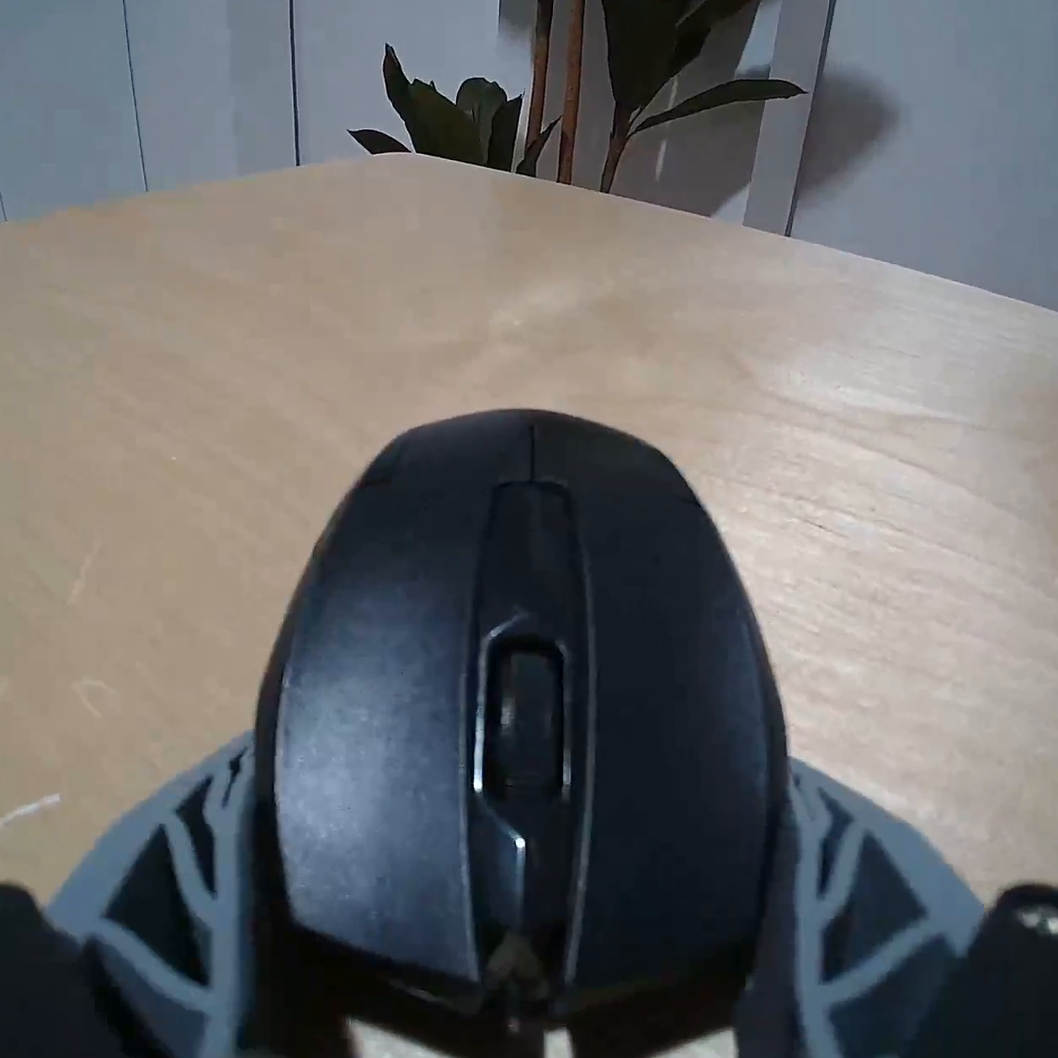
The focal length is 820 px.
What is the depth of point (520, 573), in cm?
9.4
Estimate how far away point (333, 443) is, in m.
0.198
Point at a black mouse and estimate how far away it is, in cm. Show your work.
Location: (519, 728)
Endpoints: (271, 657), (787, 773)
Apparent size = sqrt((787 - 271)^2 + (773 - 657)^2) = 529 px
Real size: about 5.9 cm
Depth = focal length * real size / apparent size = 820 * 5.9 / 529 = 9.1 cm
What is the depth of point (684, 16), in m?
1.033
